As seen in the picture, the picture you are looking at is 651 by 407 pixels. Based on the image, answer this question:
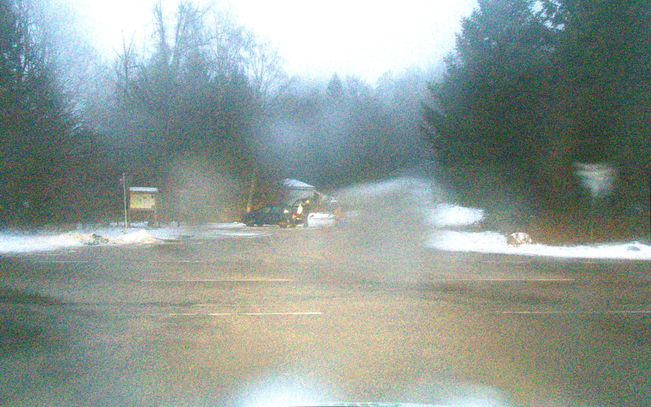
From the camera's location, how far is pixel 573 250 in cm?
1911

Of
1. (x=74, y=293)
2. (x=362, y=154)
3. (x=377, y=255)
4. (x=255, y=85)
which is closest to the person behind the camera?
(x=74, y=293)

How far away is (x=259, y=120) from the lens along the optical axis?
41497 millimetres

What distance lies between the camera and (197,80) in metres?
36.6

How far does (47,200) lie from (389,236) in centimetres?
1674

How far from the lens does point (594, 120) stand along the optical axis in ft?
107

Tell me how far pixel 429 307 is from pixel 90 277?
6834 mm

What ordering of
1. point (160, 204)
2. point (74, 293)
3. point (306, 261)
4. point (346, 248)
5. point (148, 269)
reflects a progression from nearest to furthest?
point (74, 293)
point (148, 269)
point (306, 261)
point (346, 248)
point (160, 204)

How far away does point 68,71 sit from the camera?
83.7 ft

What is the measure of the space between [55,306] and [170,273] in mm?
3564

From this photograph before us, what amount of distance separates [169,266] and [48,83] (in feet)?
53.0

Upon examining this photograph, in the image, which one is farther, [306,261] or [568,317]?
[306,261]

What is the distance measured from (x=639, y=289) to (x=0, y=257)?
1621 centimetres

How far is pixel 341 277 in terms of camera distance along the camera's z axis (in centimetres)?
1112

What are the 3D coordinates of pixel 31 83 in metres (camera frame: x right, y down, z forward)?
(-13.57, -5.03, 24.83)

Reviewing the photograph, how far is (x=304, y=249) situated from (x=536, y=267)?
7802mm

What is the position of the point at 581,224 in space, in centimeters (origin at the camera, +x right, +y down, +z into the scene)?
(1031, 94, 2251)

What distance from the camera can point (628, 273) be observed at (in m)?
12.5

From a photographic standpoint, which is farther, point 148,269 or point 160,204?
point 160,204

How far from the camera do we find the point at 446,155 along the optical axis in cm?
3881

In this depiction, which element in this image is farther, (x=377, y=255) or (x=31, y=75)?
(x=31, y=75)

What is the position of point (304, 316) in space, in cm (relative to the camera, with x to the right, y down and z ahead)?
(-37, 156, 773)

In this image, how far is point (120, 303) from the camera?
830cm
